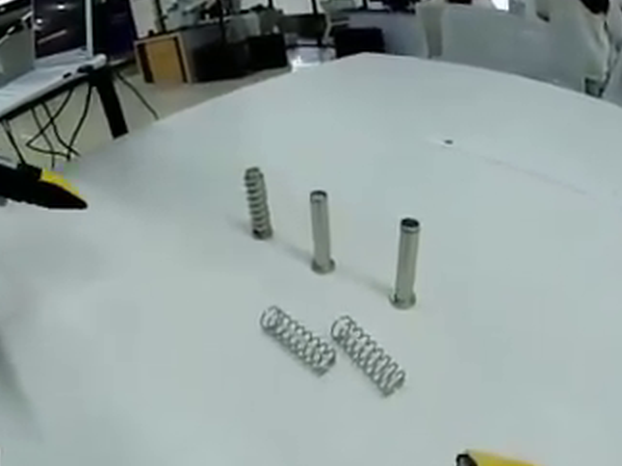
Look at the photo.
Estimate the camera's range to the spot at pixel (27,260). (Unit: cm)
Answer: 32.8 cm
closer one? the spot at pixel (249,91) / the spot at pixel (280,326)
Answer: The spot at pixel (280,326)
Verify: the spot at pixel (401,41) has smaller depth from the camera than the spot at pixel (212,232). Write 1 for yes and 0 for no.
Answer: 0
